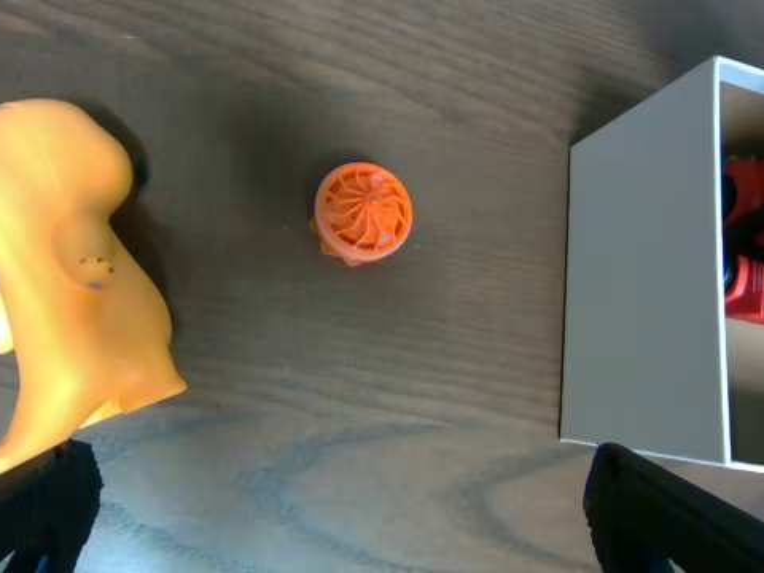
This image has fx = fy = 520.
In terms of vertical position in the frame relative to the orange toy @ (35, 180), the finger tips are further down.
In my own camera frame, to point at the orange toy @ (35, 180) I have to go up.
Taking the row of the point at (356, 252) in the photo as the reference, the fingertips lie below it.
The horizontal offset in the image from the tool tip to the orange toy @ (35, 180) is 11.4 cm left.
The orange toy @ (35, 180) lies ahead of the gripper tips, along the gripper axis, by 12.3 cm.
